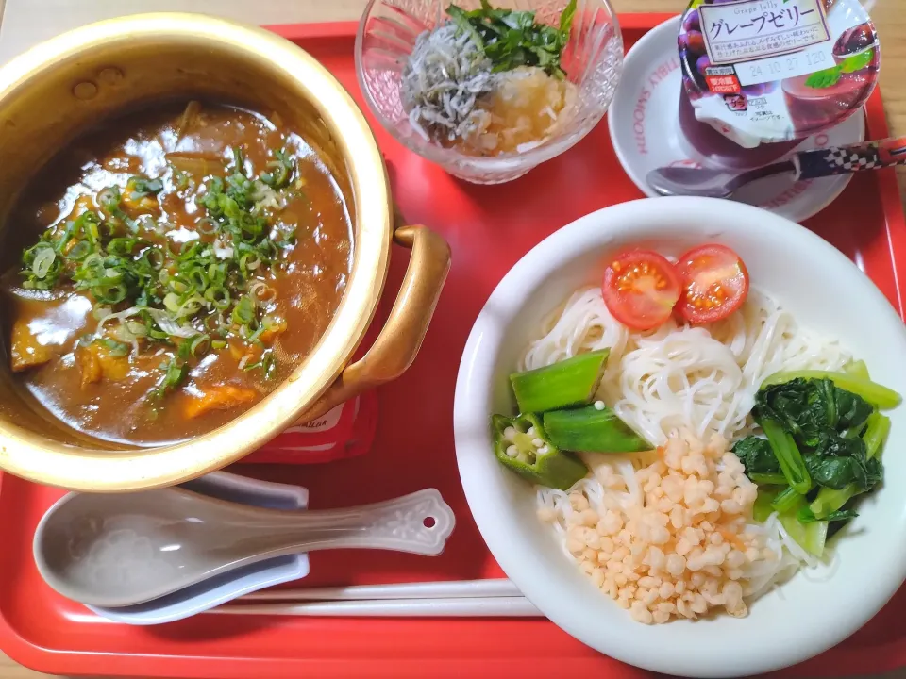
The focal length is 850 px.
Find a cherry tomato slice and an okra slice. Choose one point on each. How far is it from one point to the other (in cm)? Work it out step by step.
Cherry tomato slice: at (711, 284), depth ≈ 32.4 cm
Okra slice: at (592, 431), depth ≈ 31.1 cm
Gap in the image plane ≈ 7.2 cm
Depth gap = 32.4 - 31.1 = 1.3 cm
Total distance = sqrt(gap in the image plane^2 + depth gap^2) = sqrt(7.2^2 + 1.3^2) = 7.3 cm
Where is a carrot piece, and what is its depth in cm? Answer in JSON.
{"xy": [218, 399], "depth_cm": 29.6}
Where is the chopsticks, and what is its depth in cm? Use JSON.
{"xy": [392, 602], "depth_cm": 33.1}
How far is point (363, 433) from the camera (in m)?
0.341
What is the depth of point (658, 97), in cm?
38.3
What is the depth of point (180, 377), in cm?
29.9
